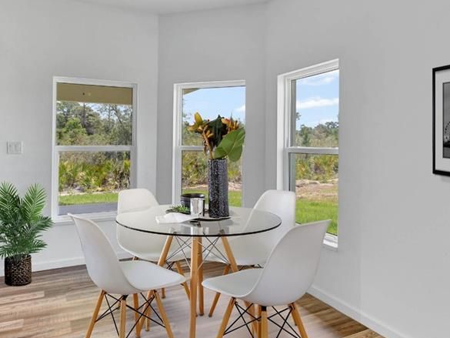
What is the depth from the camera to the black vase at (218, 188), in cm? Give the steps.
Opposite edges: (216, 158), (218, 218)
Physical span across the line of sight: about 39.2 cm
Span in the image = sqrt((218 - 216)^2 + (218 - 158)^2) = 60 px
Focal length: about 410 px
Distance from the camera = focal length * physical span / span in the image = 410 * 39.2 / 60 = 267.9 cm
